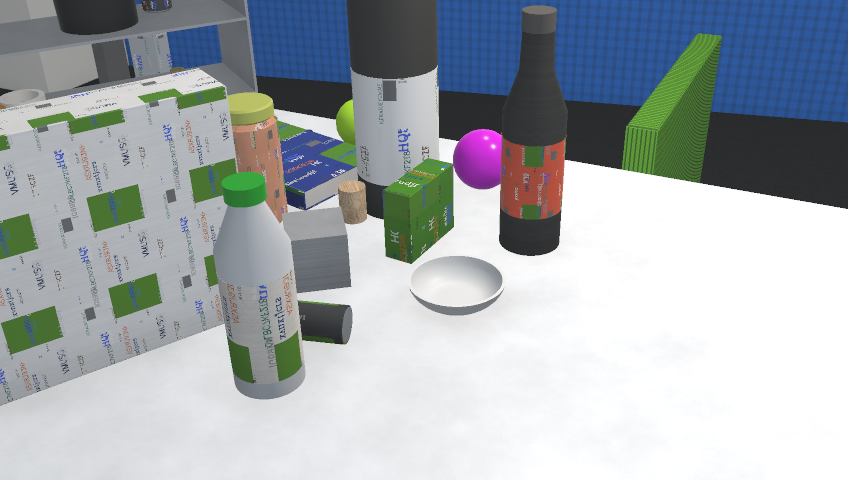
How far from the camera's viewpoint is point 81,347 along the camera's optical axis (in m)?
0.68

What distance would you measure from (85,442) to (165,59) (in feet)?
9.38

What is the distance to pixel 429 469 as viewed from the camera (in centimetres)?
59.0

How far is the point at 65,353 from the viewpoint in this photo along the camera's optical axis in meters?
0.67

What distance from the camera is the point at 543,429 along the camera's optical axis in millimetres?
623

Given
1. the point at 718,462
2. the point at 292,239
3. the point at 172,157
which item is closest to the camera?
the point at 718,462

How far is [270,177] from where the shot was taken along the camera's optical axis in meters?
0.86

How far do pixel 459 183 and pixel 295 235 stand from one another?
269 mm

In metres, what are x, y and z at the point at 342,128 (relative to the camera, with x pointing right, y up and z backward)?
(-0.099, 0.136, -1.046)

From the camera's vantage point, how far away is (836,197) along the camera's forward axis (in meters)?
2.62

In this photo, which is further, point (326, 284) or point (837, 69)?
point (837, 69)

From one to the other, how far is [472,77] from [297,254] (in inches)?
109.95

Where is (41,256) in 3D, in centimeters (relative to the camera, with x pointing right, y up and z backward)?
(-28.0, -1.2, -62.9)

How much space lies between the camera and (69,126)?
603 millimetres

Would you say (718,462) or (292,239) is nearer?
(718,462)

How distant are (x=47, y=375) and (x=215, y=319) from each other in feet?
0.46

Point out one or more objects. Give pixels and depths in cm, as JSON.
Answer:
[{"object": "cube", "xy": [318, 249], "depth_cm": 76.9}, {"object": "ball", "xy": [479, 159], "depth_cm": 92.2}]

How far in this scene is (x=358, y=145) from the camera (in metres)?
0.89
